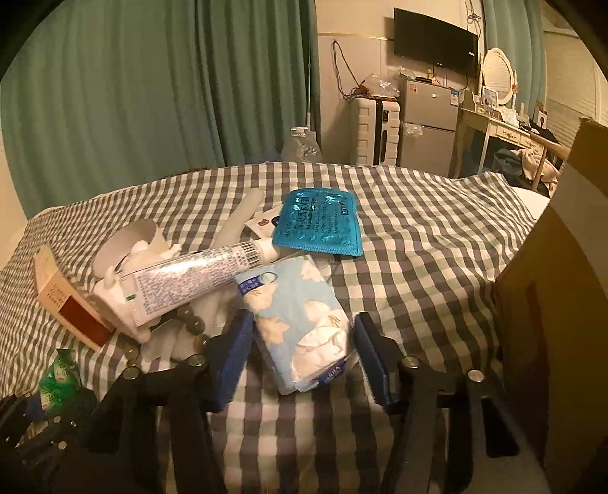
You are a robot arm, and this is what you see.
Has the grey-and-white checked bedcover at [437, 243] got more than 30cm of space between it and the camera?
Answer: No
Does the gap between the lens and the pale blue flower-printed tissue pack at [300, 323] exceed 30cm?
Answer: No
Depth reading at the spot at [239, 249]?
Answer: 15.4cm
What's the spatial distance between the spot at [483, 328] and the pale blue flower-printed tissue pack at [300, 323]?
Answer: 11.8cm
Can you tell how far the spot at [376, 85] is from the camera?
Answer: 110.5cm
